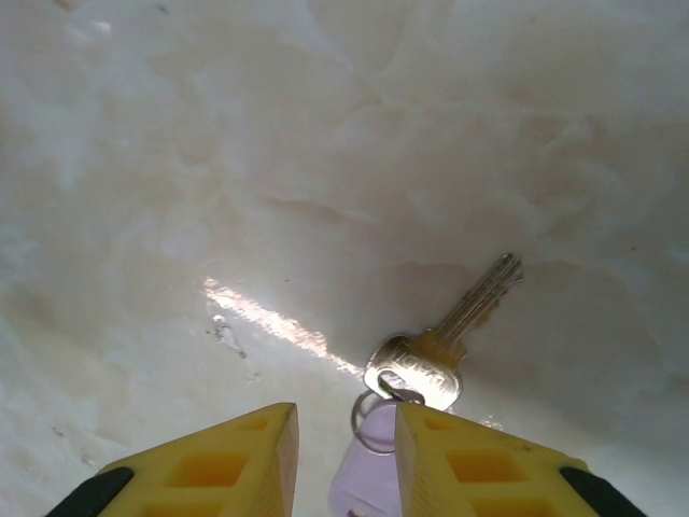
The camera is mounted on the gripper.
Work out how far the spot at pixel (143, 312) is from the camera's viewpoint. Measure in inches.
5.3

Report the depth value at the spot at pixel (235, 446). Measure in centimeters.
7.1

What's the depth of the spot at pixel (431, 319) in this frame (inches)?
4.4

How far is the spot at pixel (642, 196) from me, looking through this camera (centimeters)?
9.4

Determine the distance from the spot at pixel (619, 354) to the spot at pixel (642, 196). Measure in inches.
1.5

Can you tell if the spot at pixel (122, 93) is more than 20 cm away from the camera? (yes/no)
no

